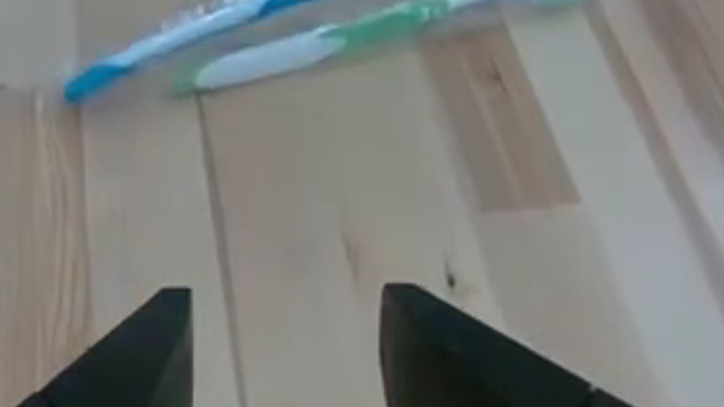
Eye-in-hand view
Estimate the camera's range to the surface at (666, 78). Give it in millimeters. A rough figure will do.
358 mm

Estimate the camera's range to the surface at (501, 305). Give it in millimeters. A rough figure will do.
293 mm

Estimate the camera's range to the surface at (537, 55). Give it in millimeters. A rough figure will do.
353 mm

